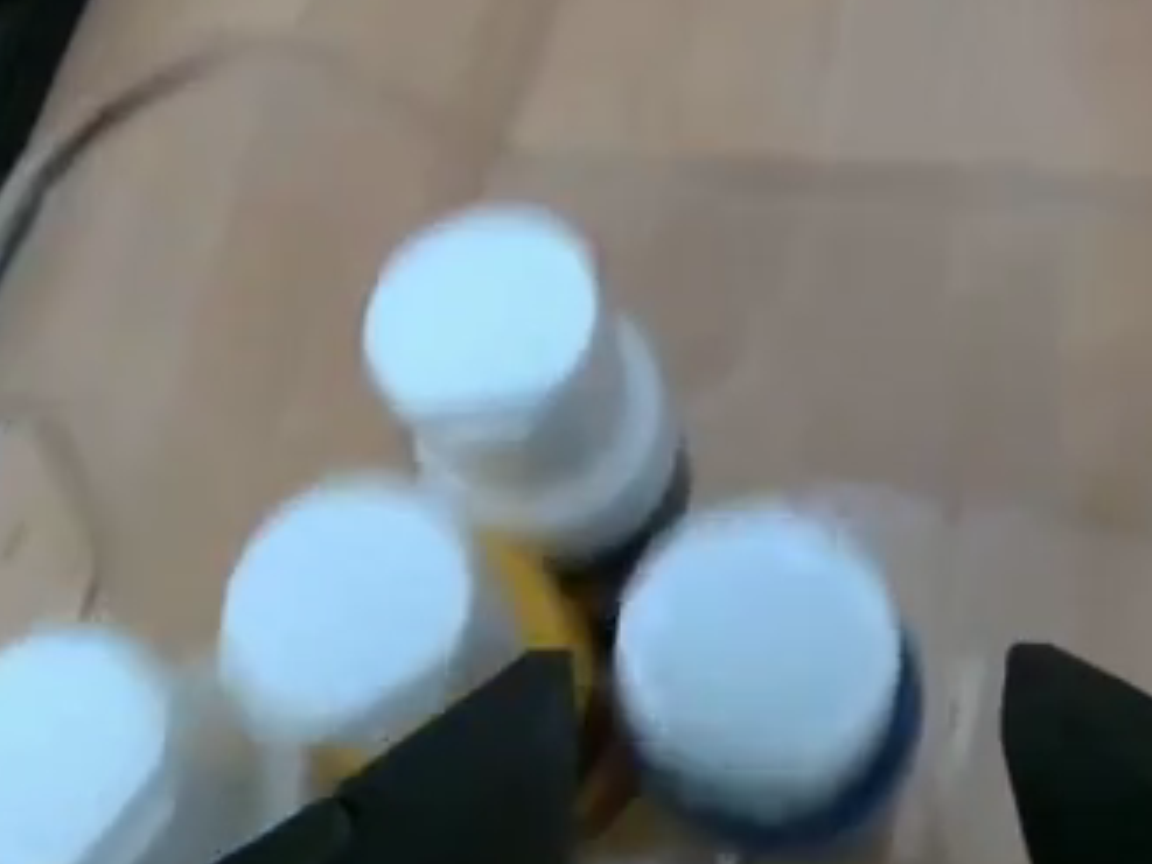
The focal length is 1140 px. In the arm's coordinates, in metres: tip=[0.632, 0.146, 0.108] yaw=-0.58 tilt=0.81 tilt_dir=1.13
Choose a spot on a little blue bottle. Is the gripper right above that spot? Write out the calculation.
Little blue bottle: at (761, 669)
Spot straight below the gripper: (783, 685)
Offset right in the picture ≈ -0.001 m
Offset up in the picture ≈ -0.002 m
Picture right, in the arm's axes = (cos(yaw), sin(yaw)) = (cos(-0.58), sin(-0.58)) = (0.836, -0.548)
Picture up, in the arm's axes = (-sin(yaw), cos(yaw)) = (0.548, 0.836)
Move = offset right × picture right + offset up × picture up = -0.001 × (0.836, -0.548) + (-0.002) × (0.548, 0.836) = (-0.002, -0.001) m
New position = tip + move = (0.632, 0.146) + (-0.002, -0.001) = (0.630, 0.145) m
Distance to move = √((-0.002)² + (-0.001)²) = 0.002 m
Lined up (within 0.02 m)? 0.002 < 0.02, so yes
